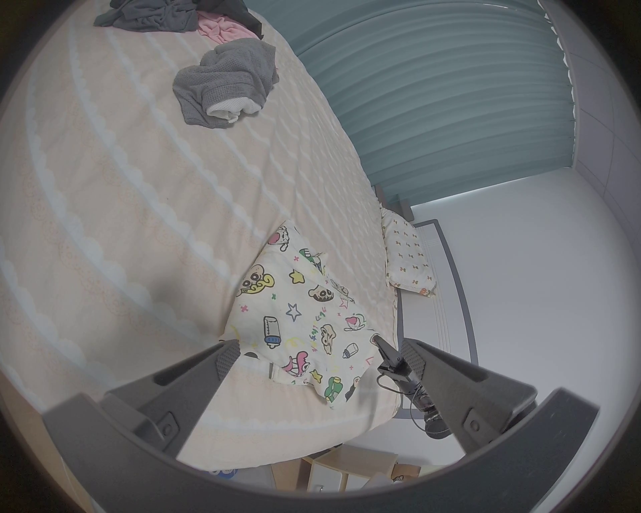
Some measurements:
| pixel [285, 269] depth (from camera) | 0.218m |
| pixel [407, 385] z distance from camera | 0.275m |
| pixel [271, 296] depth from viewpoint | 0.192m |
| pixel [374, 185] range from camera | 1.608m |
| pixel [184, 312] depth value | 0.134m |
